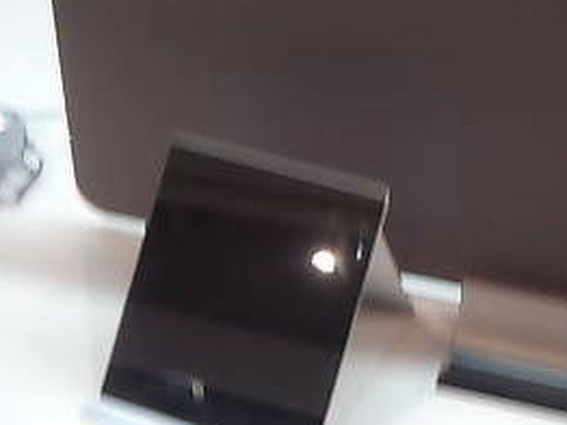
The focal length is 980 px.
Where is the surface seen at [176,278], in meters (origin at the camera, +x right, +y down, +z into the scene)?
(-0.087, 0.055, 0.824)

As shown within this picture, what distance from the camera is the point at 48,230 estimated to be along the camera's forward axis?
1.067 m

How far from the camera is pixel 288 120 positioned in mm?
913

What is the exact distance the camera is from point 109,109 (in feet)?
3.213

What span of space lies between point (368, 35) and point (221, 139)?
0.188 meters

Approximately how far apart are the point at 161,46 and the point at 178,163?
0.142 m

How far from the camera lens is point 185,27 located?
0.900 meters

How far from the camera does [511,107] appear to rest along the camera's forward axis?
82.8 cm

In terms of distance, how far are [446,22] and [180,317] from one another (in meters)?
0.326

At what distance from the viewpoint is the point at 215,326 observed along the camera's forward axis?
807 millimetres

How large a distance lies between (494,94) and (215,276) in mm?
279

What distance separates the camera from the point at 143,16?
0.909 meters

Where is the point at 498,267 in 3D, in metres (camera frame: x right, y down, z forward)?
(0.204, 0.052, 0.920)

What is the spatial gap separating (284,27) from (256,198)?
0.161m

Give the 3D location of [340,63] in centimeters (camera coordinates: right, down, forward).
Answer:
(5.0, -12.8, 86.4)

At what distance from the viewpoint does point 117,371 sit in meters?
0.832

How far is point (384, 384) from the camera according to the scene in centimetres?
86.1

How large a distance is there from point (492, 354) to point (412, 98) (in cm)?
25.0
